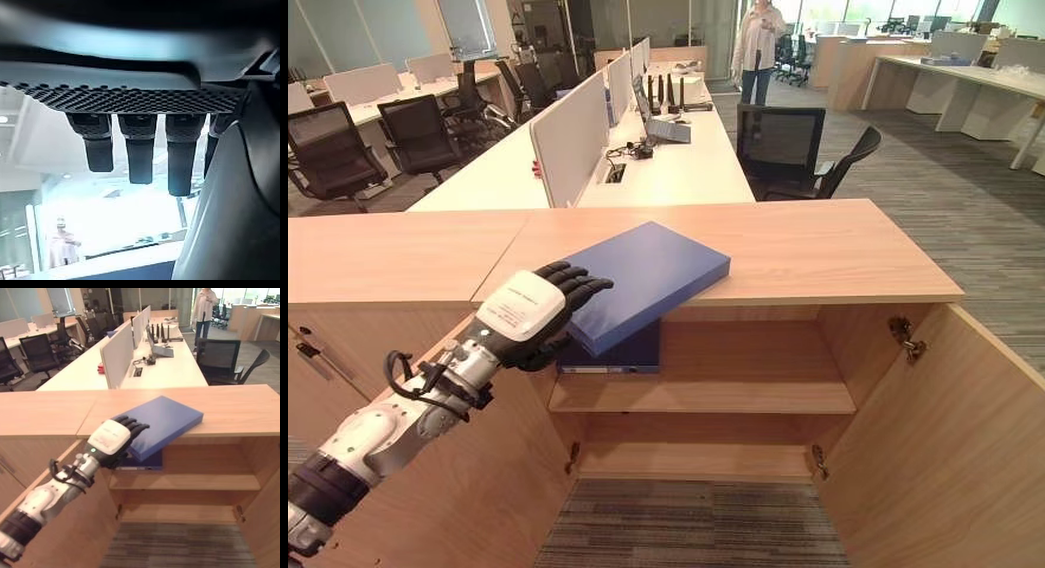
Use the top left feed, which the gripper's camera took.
Pick the nearer of pixel (x=202, y=112) and pixel (x=83, y=73). Reply in plain English. I'd say pixel (x=83, y=73).
What's the distance to pixel (x=203, y=231) from the camera position? I need it in mm. Reply in plain English. It's about 68 millimetres away.
Which one's nearer, pixel (x=97, y=166) or pixel (x=258, y=111)? Reply in plain English. Pixel (x=258, y=111) is the nearer one.
Tell me the distance from the camera to pixel (x=8, y=3). I need it in mm. Reply in plain English. 52 millimetres.
Taking 88 millimetres as the threshold, is pixel (x=12, y=9) beyond it from the camera? (Y/N) N
